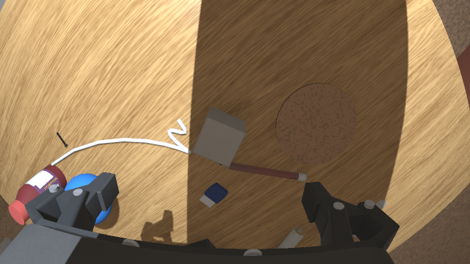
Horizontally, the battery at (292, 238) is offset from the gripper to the right.
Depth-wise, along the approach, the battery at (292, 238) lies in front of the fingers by 5.1 in.
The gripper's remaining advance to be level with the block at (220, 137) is 4.3 in.
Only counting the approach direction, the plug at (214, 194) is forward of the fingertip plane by 5.5 in.
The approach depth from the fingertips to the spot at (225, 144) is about 4.3 in.
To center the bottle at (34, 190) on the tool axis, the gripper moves 9.6 in left and 3.4 in down.
